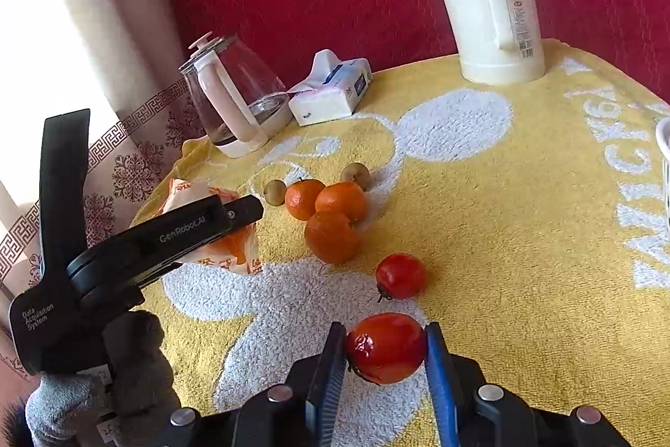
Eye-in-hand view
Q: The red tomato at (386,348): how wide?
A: 3.0cm
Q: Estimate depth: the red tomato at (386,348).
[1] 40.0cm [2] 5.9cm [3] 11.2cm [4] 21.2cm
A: [3] 11.2cm
